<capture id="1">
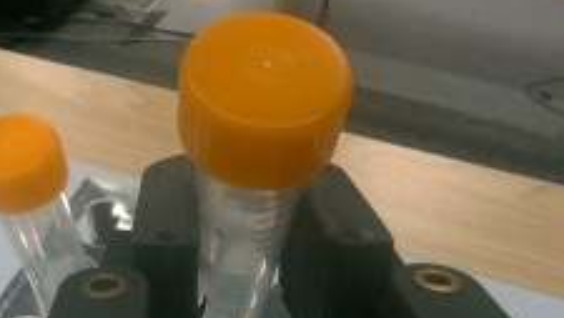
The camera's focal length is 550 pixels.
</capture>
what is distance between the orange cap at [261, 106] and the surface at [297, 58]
I'd say 0.8 centimeters.

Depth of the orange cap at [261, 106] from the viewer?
Estimated at 5.9 centimeters.

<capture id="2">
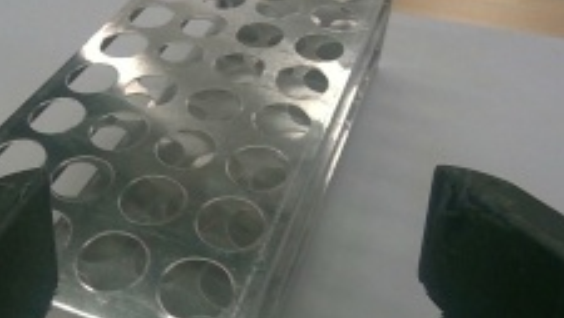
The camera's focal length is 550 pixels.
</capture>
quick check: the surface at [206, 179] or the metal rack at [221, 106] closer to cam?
That would be the surface at [206, 179].

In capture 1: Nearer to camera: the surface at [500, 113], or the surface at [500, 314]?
That would be the surface at [500, 314].

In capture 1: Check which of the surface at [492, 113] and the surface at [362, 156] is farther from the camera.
The farther one is the surface at [492, 113].

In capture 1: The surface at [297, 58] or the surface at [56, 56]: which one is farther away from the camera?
It's the surface at [56, 56].

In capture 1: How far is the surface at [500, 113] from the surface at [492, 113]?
Straight line: 2.1 centimeters.

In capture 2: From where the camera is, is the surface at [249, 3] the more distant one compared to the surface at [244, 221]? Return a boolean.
true

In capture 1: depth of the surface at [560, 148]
Approximately 149.5 centimeters.

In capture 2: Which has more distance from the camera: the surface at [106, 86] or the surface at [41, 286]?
It's the surface at [106, 86].

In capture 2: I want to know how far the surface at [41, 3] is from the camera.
Estimated at 37.8 centimeters.

